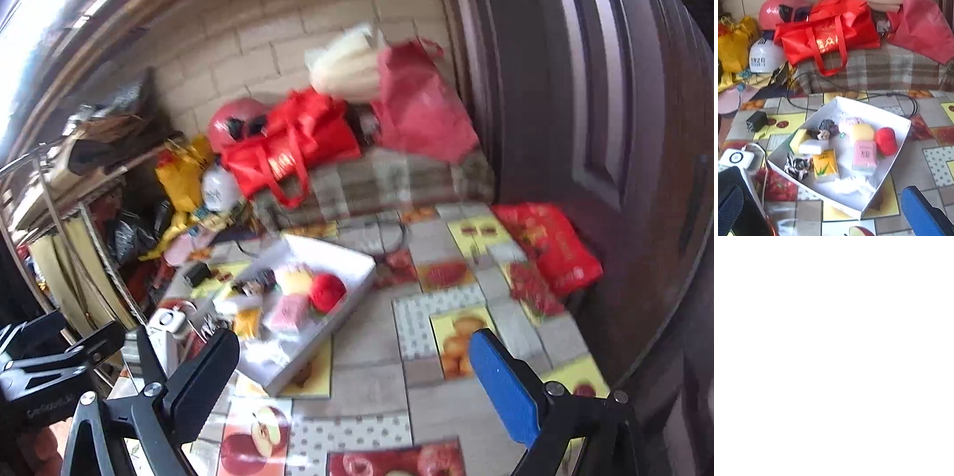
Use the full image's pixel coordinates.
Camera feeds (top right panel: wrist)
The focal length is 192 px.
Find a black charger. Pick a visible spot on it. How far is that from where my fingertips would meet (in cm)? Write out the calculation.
Where the fingertips would meet: at (821, 185), depth ≈ 13.1 cm
Black charger: at (757, 121), depth ≈ 56.8 cm
Forward = object depth - fingertip depth = 56.8 - 13.1 = 43.7 cm
Right of the fingertips ≈ -20.1 cm
Down from the fingertips ≈ -7.8 cm
Distance = √(forward² + right² + down²) = √(43.7² + (-20.1)² + (-7.8)²) = 48.7 cm
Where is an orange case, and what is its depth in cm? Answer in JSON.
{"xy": [754, 225], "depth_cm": 30.9}
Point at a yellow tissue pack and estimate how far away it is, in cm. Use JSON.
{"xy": [825, 170], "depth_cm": 40.4}
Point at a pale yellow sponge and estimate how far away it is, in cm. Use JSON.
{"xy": [861, 131], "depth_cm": 45.6}
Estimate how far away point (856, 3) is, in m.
0.604
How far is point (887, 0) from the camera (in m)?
0.617
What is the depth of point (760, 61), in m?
0.811
